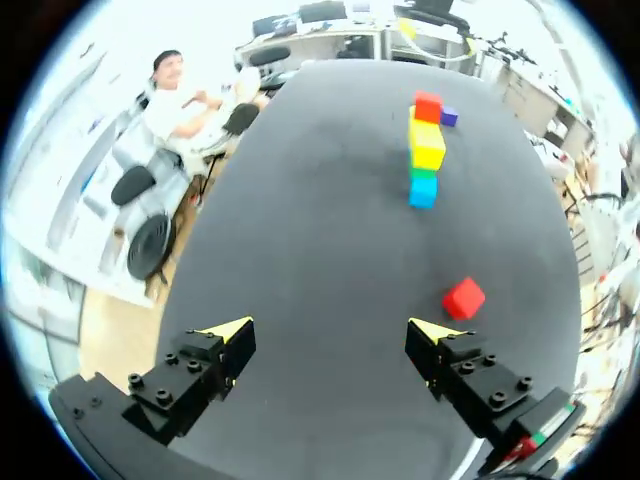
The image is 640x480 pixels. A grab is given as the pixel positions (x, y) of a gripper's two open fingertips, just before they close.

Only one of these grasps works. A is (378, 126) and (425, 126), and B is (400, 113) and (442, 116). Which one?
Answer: B

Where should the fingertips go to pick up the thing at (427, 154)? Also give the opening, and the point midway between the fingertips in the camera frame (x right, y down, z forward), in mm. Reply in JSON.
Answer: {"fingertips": [[412, 109], [454, 145]], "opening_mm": 80, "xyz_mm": [119, -139, 195]}

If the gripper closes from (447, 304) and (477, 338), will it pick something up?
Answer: No

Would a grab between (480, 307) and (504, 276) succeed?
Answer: No

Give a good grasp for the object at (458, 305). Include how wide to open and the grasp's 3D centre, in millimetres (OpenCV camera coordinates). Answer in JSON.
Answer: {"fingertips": [[448, 272], [468, 331]], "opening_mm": 72, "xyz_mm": [141, 62, 191]}

